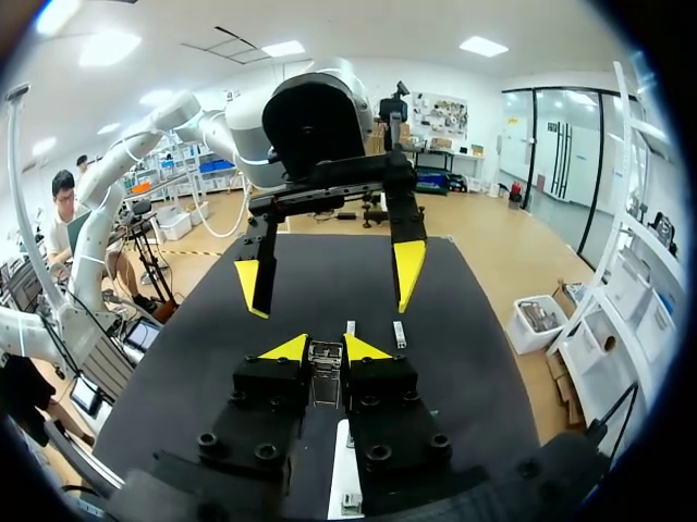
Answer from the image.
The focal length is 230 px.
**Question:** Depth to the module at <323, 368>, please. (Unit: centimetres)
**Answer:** ~9.5 cm.

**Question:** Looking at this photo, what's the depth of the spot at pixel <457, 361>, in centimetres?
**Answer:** ~29.9 cm.

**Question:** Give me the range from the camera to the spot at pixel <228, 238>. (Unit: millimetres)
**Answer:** ~2364 mm.

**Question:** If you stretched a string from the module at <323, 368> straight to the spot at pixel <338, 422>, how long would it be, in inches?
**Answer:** ~8.7 in.

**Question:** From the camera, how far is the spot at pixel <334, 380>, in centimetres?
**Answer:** ~9.5 cm.

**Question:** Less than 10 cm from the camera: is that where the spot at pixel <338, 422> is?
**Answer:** No.

